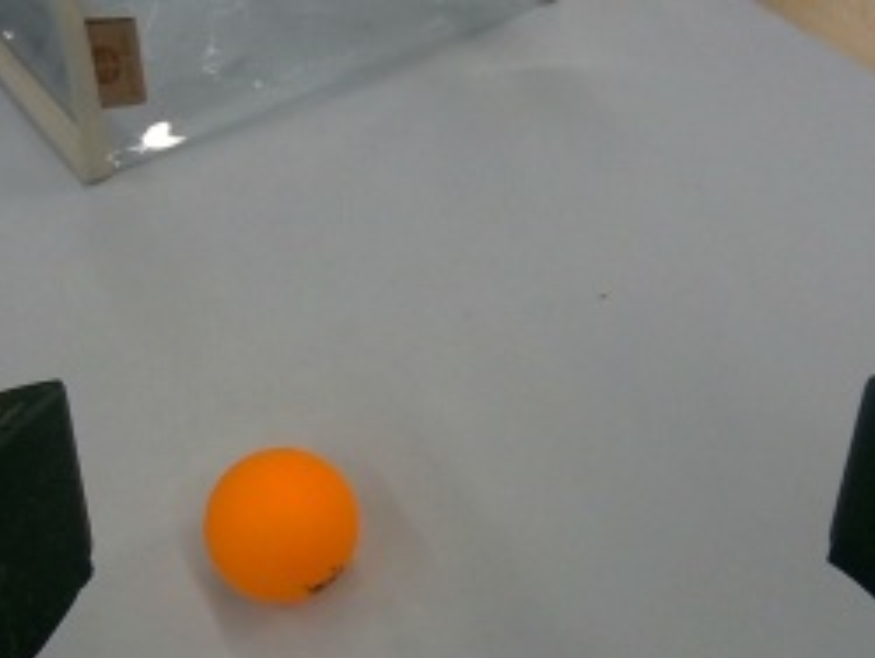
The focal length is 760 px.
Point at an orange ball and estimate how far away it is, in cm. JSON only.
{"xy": [278, 516], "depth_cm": 18.7}
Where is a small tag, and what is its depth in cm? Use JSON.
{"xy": [113, 50], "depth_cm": 26.9}
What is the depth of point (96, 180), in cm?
29.7
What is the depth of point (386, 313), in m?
0.267
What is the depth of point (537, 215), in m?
0.297
